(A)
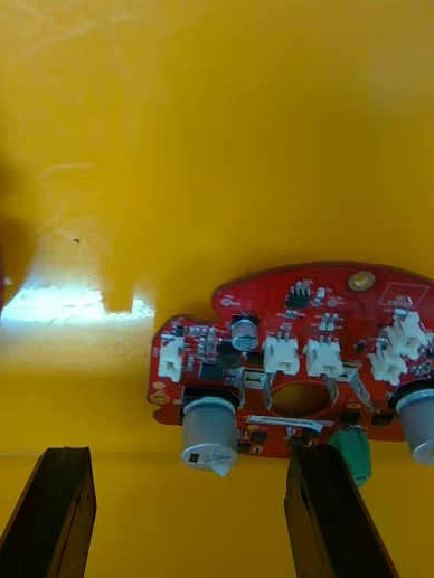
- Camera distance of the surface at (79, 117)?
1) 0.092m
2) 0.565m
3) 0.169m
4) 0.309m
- 1)
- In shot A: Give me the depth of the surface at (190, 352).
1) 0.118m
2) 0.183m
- 1)
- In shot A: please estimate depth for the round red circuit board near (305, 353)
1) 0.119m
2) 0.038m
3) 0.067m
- 1)
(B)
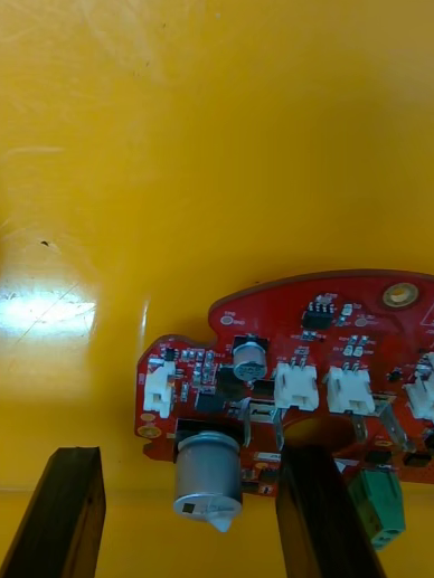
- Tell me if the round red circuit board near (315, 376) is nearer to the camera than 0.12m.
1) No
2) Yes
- 2)
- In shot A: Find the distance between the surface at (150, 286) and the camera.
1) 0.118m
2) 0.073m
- 1)
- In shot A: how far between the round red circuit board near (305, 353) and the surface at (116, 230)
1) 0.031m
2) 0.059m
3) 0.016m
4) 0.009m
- 2)
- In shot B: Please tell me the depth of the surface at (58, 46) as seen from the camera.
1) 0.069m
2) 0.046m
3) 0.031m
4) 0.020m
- 1)
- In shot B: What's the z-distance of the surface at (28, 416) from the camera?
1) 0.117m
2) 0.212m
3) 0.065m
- 1)
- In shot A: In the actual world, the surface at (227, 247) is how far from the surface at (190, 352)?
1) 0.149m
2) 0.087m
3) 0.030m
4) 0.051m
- 3)
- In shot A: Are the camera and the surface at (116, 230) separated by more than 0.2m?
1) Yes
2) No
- 2)
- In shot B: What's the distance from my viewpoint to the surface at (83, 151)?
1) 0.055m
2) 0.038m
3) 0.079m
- 3)
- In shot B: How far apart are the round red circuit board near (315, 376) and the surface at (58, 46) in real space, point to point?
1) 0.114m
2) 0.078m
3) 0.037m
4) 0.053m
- 2)
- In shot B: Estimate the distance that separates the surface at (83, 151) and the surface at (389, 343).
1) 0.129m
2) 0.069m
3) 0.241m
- 2)
